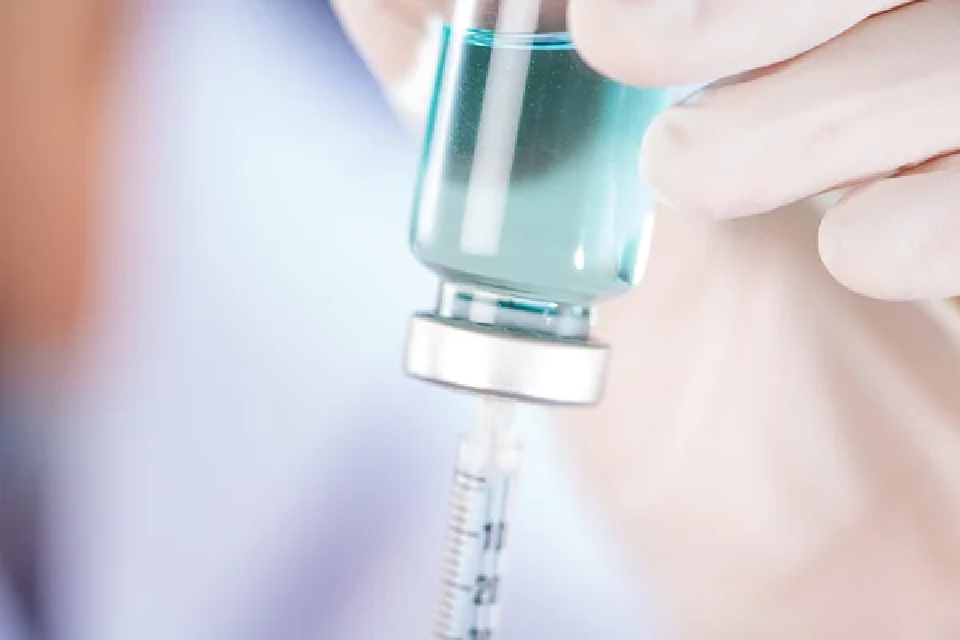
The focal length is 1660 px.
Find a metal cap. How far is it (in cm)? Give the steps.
Position in the image: (506, 362)
Endpoints: (407, 344), (605, 378)
Size in pixels = √((605 − 407)² + (378 − 344)²) = 201 px
True size ≈ 2.0 cm
Distance from the camera = focal length × true size ÷ size in pixels = 1660 × 2.0 ÷ 201 = 16.5 cm
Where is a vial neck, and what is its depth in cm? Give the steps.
Position in the image: (514, 312)
Endpoints: (437, 300), (591, 325)
Size in pixels = √((591 − 437)² + (325 − 300)²) = 156 px
True size ≈ 1.6 cm
Distance from the camera = focal length × true size ÷ size in pixels = 1660 × 1.6 ÷ 156 = 17.0 cm
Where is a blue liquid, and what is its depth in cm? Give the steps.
Position in the image: (533, 170)
Endpoints: (498, 36), (572, 304)
Size in pixels = √((572 − 498)² + (304 − 36)²) = 278 px
True size ≈ 2.8 cm
Distance from the camera = focal length × true size ÷ size in pixels = 1660 × 2.8 ÷ 278 = 16.7 cm
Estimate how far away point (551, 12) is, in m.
0.166
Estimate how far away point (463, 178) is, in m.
0.167
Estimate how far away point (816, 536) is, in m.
0.220
